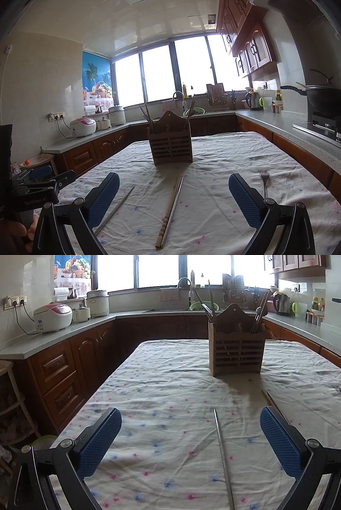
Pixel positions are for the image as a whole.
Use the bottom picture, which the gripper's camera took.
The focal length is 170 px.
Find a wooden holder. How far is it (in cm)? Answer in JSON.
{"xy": [237, 349], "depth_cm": 42.4}
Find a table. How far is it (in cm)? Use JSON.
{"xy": [170, 377], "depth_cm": 44.1}
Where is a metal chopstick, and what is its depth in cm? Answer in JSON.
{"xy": [224, 467], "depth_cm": 18.9}
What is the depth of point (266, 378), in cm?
41.7
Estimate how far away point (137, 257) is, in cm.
200.0
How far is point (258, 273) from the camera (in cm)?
199.1
